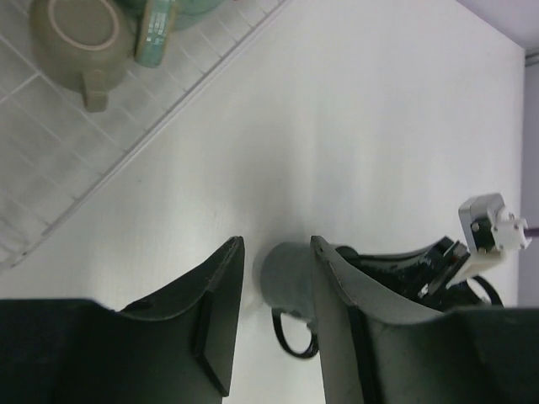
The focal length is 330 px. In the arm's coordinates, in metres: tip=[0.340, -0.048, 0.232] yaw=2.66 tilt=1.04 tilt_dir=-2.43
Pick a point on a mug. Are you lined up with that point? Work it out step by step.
Mug: pixel (286, 271)
Going straight down, the gripper lands at: (165, 233)
Offset right in the image ≈ 0.119 m
Offset up in the image ≈ -0.043 m
Image right, in the arm's axes = (cos(yaw), sin(yaw)) = (cos(2.66), sin(2.66)) = (-0.886, 0.463)
Image up, in the arm's axes = (-sin(yaw), cos(yaw)) = (-0.463, -0.886)
Move = offset right · image right + offset up · image up = 0.119 · (-0.886, 0.463) + (-0.043) · (-0.463, -0.886) = (-0.086, 0.093) m
Target = tip + move = (0.340, -0.048) + (-0.086, 0.093) = (0.254, 0.045) m
Distance to move = √((-0.086)² + 0.093²) = 0.127 m
Lined up (within 0.02 m)? 0.127 ≥ 0.02, so no
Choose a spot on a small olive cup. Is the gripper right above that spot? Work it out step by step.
Small olive cup: pixel (76, 26)
Going straight down, the gripper lands at: (165, 233)
Offset right in the image ≈ -0.083 m
Offset up in the image ≈ 0.135 m
Image right, in the arm's axes = (cos(yaw), sin(yaw)) = (cos(2.66), sin(2.66)) = (-0.886, 0.463)
Image up, in the arm's axes = (-sin(yaw), cos(yaw)) = (-0.463, -0.886)
Move = offset right · image right + offset up · image up = -0.083 · (-0.886, 0.463) + 0.135 · (-0.463, -0.886) = (0.011, -0.158) m
Target = tip + move = (0.340, -0.048) + (0.011, -0.158) = (0.351, -0.206) m
Distance to move = √(0.011² + (-0.158)²) = 0.158 m
Lined up (within 0.02 m)? 0.158 ≥ 0.02, so no
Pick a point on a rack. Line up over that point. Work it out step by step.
Rack: pixel (50, 167)
Going straight down, the gripper lands at: (165, 233)
Offset right in the image ≈ -0.100 m
Offset up in the image ≈ 0.057 m
Image right, in the arm's axes = (cos(yaw), sin(yaw)) = (cos(2.66), sin(2.66)) = (-0.886, 0.463)
Image up, in the arm's axes = (-sin(yaw), cos(yaw)) = (-0.463, -0.886)
Move = offset right · image right + offset up · image up = -0.100 · (-0.886, 0.463) + 0.057 · (-0.463, -0.886) = (0.062, -0.097) m
Target = tip + move = (0.340, -0.048) + (0.062, -0.097) = (0.402, -0.145) m
Distance to move = √(0.062² + (-0.097)²) = 0.115 m
Lined up before moving (within 0.02 m)? 0.115 ≥ 0.02, so no
